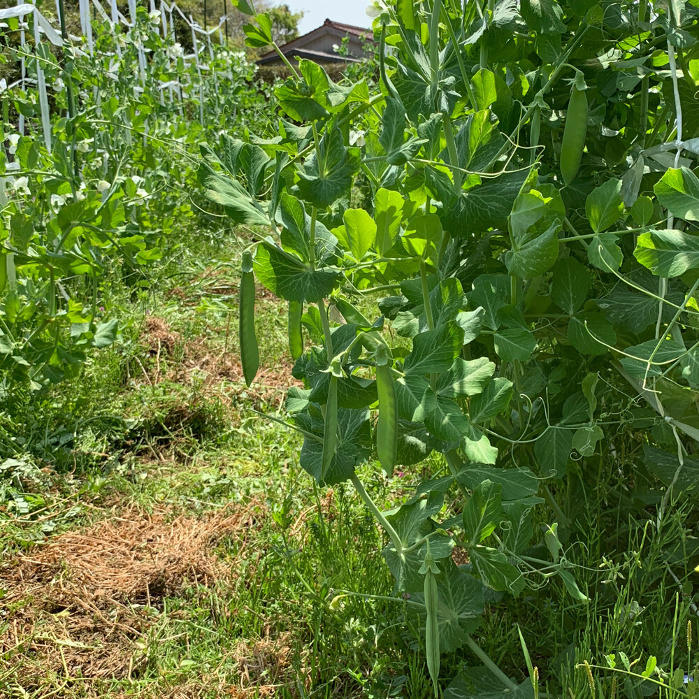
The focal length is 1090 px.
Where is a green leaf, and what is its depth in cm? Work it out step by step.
Position in the image: (409, 535)
Edges: (403, 591), (430, 491)
Size in the image = sqrt((430 - 403)^2 + (591 - 491)^2) = 104 px
Actual size: about 6.9 cm
Depth = focal length * actual size / size in the image = 1090 * 6.9 / 104 = 72.3 cm
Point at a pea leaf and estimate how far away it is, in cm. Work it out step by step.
Position in the image: (292, 275)
Edges: (254, 260), (330, 291)
Size in the image = sqrt((330 - 254)^2 + (291 - 260)^2) = 82 px
Actual size: about 5.1 cm
Depth = focal length * actual size / size in the image = 1090 * 5.1 / 82 = 67.8 cm
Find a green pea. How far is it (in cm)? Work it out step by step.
Position in the image: (247, 321)
Edges: (246, 252), (249, 385)
Size in the image = sqrt((249 - 246)^2 + (385 - 252)^2) = 133 px
Actual size: about 8.2 cm
Depth = focal length * actual size / size in the image = 1090 * 8.2 / 133 = 67.2 cm
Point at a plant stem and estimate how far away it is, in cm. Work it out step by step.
Position in the image: (377, 514)
Edges: (351, 474), (402, 552)
Size in the image = sqrt((402 - 351)^2 + (552 - 474)^2) = 93 px
Actual size: about 6.2 cm
Depth = focal length * actual size / size in the image = 1090 * 6.2 / 93 = 72.7 cm
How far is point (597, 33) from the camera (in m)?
0.779
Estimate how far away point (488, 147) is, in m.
0.714
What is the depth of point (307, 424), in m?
0.767
